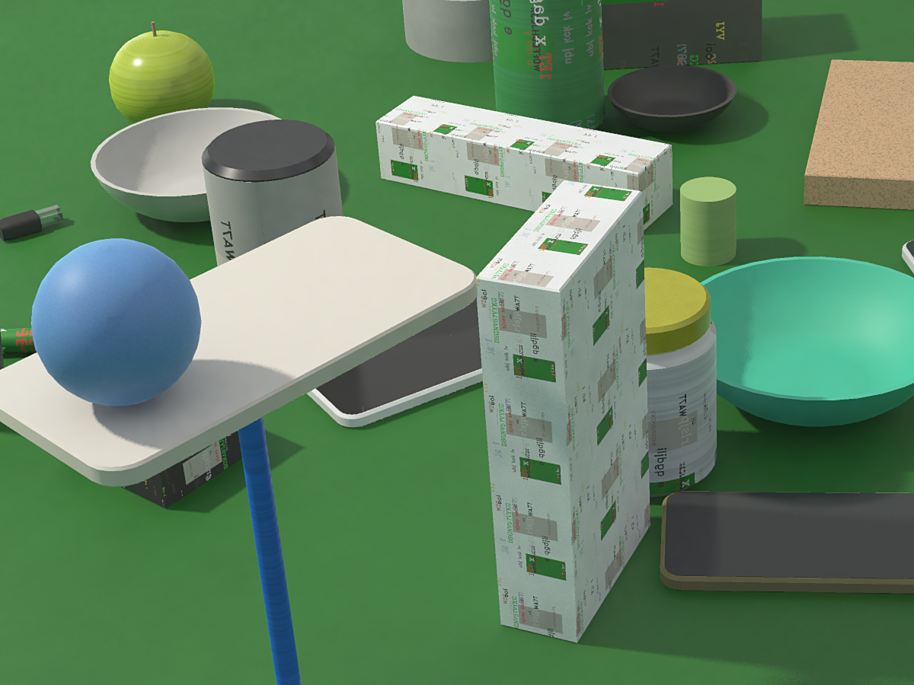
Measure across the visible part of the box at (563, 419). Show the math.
Actual size ≈ 20.0 cm
Edges: (558, 186), (569, 640)
Apparent size = sqrt((569 - 558)^2 + (640 - 186)^2) = 454 px
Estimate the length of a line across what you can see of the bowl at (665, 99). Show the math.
Actual size ≈ 8.3 cm
Edges: (609, 99), (732, 99)
Apparent size = 732 - 609 = 123 px
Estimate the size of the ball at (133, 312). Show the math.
Actual size ≈ 5.5 cm
Edges: (41, 359), (191, 284)
Apparent size = sqrt((191 - 41)^2 + (359 - 284)^2) = 168 px
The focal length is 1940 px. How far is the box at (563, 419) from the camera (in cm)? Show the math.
Depth = focal length * actual size / apparent size = 1940 * 20.0 / 454 = 85.5 cm
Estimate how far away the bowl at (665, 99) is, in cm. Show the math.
Depth = focal length * actual size / apparent size = 1940 * 8.3 / 123 = 130.9 cm
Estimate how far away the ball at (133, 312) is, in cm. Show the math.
Depth = focal length * actual size / apparent size = 1940 * 5.5 / 168 = 63.5 cm
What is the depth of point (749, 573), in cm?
87.9
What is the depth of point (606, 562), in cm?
87.7
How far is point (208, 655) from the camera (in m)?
0.869
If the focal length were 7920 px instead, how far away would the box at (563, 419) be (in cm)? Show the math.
Depth = focal length * actual size / apparent size = 7920 * 20.0 / 454 = 348.9 cm
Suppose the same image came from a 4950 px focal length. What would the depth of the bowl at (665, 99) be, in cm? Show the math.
Depth = focal length * actual size / apparent size = 4950 * 8.3 / 123 = 334.0 cm
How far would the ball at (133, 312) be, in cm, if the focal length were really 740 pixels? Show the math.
Depth = focal length * actual size / apparent size = 740 * 5.5 / 168 = 24.2 cm
